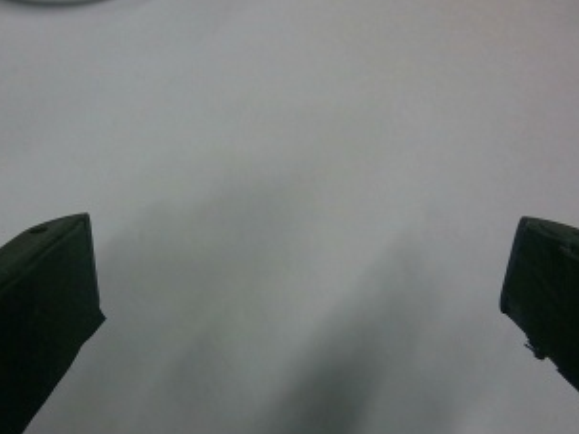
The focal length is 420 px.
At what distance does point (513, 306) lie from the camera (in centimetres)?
8.9

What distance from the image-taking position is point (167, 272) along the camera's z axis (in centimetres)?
13.9

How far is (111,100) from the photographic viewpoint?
171mm

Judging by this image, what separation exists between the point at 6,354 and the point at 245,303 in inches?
3.28

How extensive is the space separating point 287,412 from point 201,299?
44 millimetres

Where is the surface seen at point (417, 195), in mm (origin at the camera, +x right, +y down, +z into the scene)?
(49, -8, 165)

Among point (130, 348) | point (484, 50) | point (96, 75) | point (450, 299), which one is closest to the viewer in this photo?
point (130, 348)

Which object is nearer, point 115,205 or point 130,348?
point 130,348

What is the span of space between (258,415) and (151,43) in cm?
16.5

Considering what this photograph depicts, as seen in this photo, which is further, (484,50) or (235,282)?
(484,50)

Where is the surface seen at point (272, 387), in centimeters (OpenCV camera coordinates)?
(-0.5, 5.2, 12.7)

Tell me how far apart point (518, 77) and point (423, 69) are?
0.046 metres

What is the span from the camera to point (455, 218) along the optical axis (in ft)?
0.533

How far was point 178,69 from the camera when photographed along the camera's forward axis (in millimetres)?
183

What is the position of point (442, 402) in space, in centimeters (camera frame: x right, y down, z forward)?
(4.7, 5.7, 13.1)

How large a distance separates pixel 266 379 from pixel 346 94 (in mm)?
124

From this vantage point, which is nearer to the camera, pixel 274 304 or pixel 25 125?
pixel 274 304

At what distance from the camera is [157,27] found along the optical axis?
0.638ft

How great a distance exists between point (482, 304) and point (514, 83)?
0.376 ft

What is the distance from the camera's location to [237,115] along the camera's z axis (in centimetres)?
17.4

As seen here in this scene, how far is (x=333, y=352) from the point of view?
134 millimetres

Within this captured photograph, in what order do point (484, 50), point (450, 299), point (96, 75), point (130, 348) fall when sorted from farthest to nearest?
point (484, 50) → point (96, 75) → point (450, 299) → point (130, 348)

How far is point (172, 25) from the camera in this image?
196 mm
